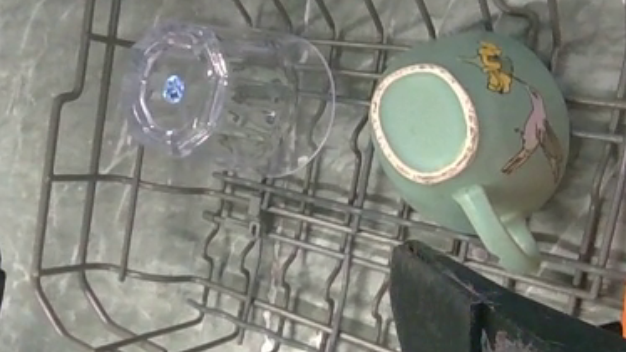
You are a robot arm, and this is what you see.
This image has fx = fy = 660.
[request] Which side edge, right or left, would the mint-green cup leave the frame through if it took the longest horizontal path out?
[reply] Left
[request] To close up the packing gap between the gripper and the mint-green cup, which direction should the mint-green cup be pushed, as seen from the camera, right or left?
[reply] Left
